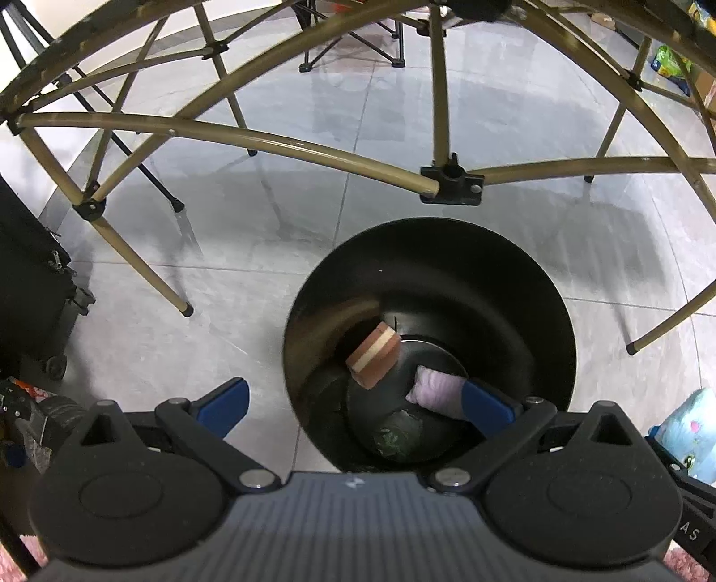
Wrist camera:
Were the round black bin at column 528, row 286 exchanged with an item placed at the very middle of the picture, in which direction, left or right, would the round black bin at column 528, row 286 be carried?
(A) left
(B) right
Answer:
A
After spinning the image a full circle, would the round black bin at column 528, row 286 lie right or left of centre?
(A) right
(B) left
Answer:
A
